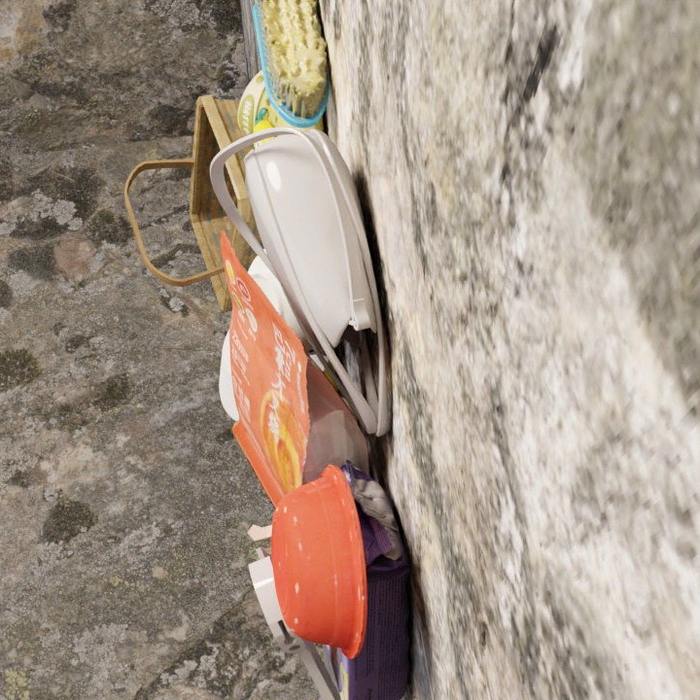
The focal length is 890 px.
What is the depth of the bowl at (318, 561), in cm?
61.0
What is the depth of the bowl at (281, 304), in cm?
81.9
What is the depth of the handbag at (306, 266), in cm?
65.1
